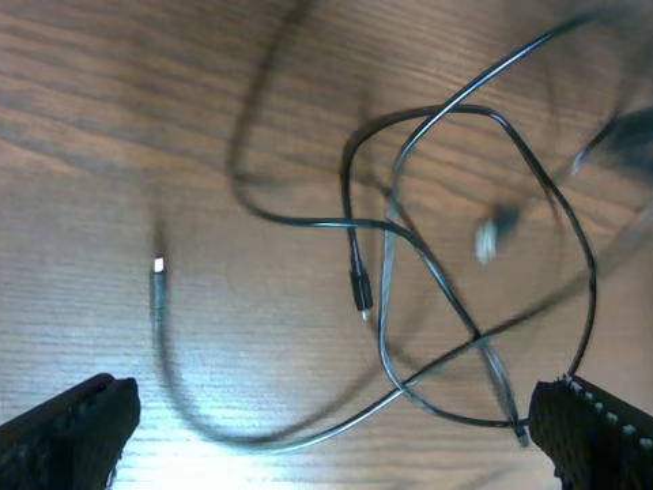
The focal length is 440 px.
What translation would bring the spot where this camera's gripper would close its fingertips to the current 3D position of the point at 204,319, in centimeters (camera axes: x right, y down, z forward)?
(-6.9, 0.7, 15.1)

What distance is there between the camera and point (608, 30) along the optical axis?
1.091 feet

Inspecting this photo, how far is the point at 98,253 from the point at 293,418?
0.470 ft

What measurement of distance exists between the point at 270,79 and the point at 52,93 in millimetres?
109

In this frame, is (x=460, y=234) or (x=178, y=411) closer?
(x=178, y=411)

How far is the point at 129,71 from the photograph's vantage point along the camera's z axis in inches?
8.97

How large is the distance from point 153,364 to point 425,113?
0.22 meters

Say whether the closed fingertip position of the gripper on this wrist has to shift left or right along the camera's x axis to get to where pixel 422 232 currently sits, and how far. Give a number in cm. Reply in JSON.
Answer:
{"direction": "right", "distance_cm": 6.1}

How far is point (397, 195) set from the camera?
0.919ft

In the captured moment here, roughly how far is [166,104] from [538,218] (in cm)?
25.9

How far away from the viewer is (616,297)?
1.144ft

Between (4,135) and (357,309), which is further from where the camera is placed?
(357,309)

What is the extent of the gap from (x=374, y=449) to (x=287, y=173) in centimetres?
18.4

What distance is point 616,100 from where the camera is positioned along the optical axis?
1.110ft

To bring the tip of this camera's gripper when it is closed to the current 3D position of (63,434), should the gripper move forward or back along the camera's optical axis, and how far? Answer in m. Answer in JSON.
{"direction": "back", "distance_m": 0.018}

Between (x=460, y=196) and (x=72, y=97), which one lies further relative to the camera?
(x=460, y=196)

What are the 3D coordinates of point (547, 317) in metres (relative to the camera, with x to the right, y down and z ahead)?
(0.166, 0.055, 0.326)

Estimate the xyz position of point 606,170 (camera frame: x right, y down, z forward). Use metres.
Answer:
(0.220, -0.058, 0.338)

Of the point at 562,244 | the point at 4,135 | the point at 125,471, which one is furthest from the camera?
the point at 562,244

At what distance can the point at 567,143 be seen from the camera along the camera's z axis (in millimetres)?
324

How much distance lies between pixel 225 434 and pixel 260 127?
0.577 feet

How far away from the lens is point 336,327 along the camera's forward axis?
27.1 centimetres

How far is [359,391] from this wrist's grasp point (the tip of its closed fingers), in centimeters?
19.3

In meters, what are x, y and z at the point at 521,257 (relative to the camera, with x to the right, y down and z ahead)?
(0.141, 0.009, 0.315)

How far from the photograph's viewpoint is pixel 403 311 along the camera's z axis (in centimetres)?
28.6

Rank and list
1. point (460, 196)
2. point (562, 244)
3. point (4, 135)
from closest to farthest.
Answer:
1. point (4, 135)
2. point (460, 196)
3. point (562, 244)

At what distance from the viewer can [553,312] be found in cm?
32.7
